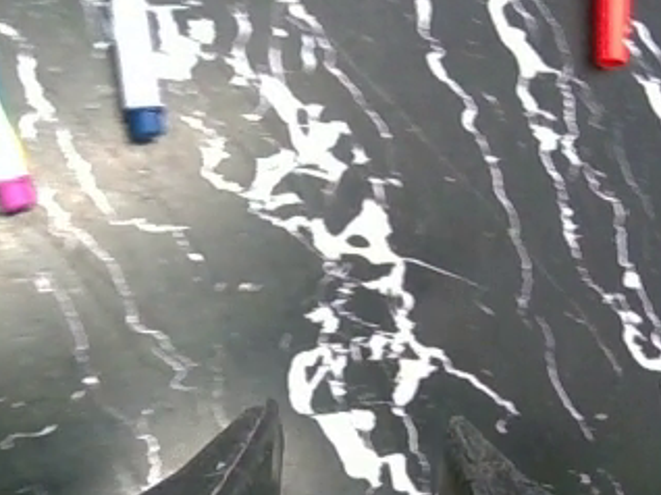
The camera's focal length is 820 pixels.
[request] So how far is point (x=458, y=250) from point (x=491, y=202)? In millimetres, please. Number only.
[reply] 24
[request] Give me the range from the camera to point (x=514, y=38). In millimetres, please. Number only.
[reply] 313
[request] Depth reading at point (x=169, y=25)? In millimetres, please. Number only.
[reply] 254
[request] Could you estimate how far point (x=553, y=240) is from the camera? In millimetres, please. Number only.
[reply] 312
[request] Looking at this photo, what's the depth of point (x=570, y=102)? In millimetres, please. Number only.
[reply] 323
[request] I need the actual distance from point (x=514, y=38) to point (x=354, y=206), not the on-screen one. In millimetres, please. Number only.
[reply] 97
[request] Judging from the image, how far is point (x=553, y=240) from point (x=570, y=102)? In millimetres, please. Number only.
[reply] 55
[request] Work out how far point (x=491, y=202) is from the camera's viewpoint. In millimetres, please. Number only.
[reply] 300
